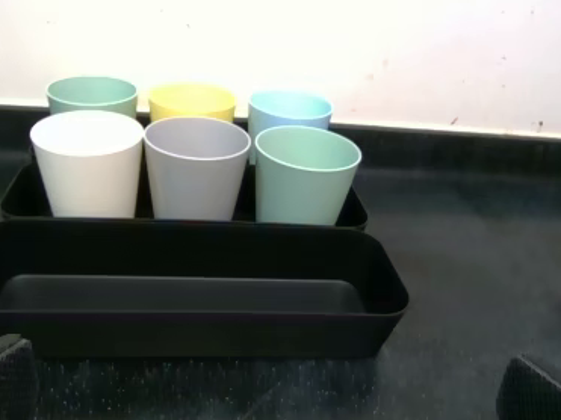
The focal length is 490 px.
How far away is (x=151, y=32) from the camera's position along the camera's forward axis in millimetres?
438

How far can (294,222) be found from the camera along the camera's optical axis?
33.9 centimetres

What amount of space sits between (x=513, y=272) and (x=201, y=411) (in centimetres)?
28.3

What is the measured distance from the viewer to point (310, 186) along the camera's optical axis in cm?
33.5

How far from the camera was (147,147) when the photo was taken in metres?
0.326

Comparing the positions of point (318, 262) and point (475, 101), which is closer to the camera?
point (318, 262)

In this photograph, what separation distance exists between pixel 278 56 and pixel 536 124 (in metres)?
0.292

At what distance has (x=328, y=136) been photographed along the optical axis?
38.0 cm

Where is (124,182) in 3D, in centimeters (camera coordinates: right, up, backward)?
(-10.7, 1.9, -32.8)

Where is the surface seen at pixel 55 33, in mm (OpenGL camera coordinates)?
(-201, 157, -425)

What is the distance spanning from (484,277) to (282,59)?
10.34 inches

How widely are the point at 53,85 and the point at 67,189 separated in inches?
5.40

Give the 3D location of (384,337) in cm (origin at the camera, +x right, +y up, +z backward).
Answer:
(6.1, -7.6, -29.4)

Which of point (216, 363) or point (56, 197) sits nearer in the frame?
point (216, 363)

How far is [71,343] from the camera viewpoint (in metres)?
0.261

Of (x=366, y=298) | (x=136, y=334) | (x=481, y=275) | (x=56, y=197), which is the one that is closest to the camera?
(x=136, y=334)

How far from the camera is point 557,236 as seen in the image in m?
0.473

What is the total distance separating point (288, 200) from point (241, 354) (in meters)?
0.112

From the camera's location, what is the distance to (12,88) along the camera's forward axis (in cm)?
44.0

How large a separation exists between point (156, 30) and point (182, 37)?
0.023 metres

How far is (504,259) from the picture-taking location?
427 mm

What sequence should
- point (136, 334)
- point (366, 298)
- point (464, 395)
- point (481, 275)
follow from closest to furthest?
point (136, 334) < point (464, 395) < point (366, 298) < point (481, 275)

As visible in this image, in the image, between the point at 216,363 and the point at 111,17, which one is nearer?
the point at 216,363
